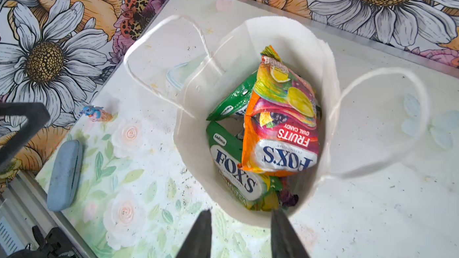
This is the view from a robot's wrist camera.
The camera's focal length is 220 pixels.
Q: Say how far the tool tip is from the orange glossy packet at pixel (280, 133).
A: Approximately 0.183 metres.
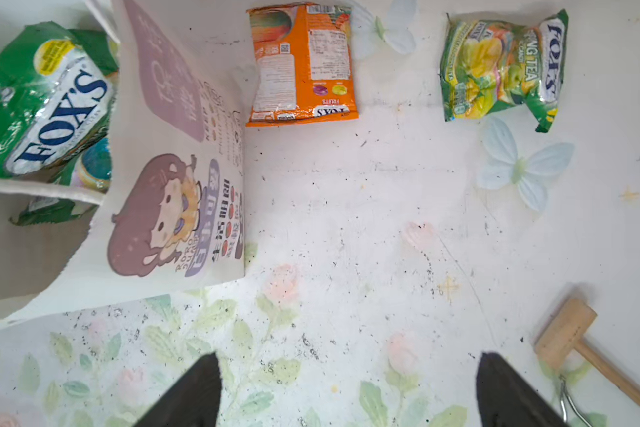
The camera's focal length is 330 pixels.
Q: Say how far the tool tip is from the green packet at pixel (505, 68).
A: Approximately 0.344 metres.
